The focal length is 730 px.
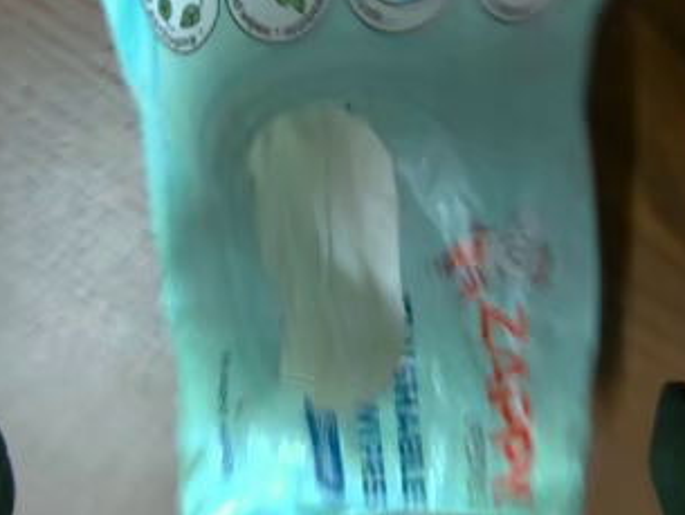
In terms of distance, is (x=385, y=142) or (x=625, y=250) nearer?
(x=385, y=142)

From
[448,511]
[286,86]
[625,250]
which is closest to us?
[286,86]

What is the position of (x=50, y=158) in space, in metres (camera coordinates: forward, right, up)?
(0.132, -0.055, 0.019)

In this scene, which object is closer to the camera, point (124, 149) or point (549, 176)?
point (549, 176)

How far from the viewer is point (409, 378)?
0.353 ft

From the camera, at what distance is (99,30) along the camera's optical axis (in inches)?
4.81

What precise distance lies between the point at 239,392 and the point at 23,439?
75mm

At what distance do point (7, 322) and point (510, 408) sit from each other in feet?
0.33

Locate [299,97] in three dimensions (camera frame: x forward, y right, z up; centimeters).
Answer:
(9.5, -0.6, 2.1)

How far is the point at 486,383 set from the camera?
0.355 feet

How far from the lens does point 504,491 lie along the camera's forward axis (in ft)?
0.37

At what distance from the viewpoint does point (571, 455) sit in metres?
0.11

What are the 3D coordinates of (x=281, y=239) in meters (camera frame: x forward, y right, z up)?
(0.102, -0.009, 0.003)

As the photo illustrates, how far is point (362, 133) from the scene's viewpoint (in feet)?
0.32

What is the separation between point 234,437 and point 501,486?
4.1cm

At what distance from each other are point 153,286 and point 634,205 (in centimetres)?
9.1

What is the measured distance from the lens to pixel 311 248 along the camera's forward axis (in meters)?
0.10

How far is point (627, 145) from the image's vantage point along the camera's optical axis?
0.418 feet

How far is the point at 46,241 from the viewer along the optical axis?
13.9 cm

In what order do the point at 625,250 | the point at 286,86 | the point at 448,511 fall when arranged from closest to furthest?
the point at 286,86
the point at 448,511
the point at 625,250

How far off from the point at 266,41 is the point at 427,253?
0.118 feet

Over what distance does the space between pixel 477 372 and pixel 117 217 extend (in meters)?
0.07

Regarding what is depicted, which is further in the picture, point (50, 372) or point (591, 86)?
point (50, 372)
